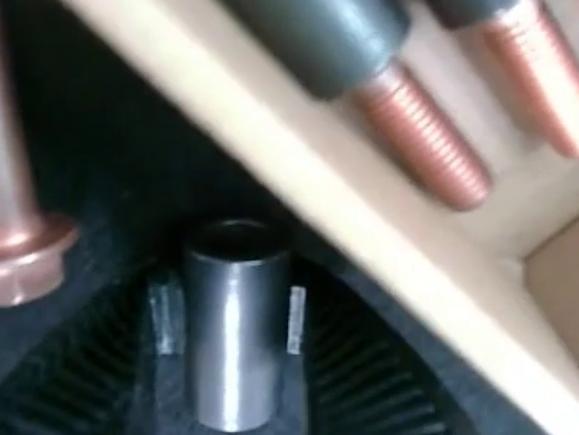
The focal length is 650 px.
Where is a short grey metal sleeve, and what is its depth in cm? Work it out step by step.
Location: (236, 340)
Edge pixels: (238, 219), (247, 430)
Size in pixels = √((247 − 238)² + (430 − 219)²) = 211 px
Actual size ≈ 3.7 cm
Depth = focal length × actual size / size in pixels = 650 × 3.7 / 211 = 11.4 cm
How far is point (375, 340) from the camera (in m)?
0.099
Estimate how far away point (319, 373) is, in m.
0.095
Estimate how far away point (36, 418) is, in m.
0.085
